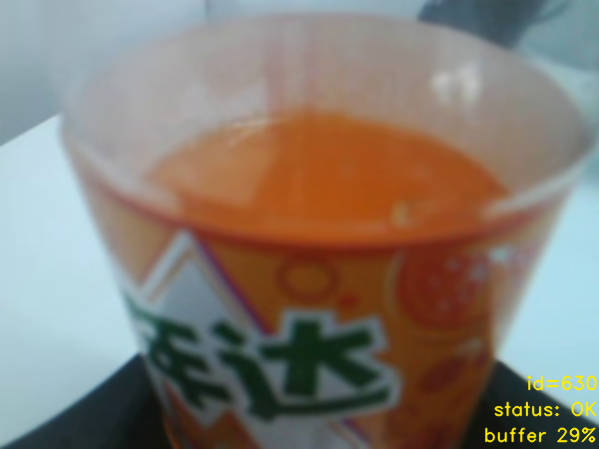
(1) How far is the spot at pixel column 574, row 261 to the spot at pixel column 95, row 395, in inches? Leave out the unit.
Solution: 9
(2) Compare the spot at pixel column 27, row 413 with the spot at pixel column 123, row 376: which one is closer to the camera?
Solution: spot at pixel column 123, row 376
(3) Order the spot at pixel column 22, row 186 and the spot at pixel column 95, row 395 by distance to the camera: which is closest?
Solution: spot at pixel column 95, row 395
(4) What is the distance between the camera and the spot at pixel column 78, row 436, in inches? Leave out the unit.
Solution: 3
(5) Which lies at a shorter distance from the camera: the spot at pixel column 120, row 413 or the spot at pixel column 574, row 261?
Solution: spot at pixel column 120, row 413
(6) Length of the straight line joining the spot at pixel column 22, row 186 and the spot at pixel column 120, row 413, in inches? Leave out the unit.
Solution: 10
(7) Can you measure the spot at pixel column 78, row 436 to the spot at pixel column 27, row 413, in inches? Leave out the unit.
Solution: 5
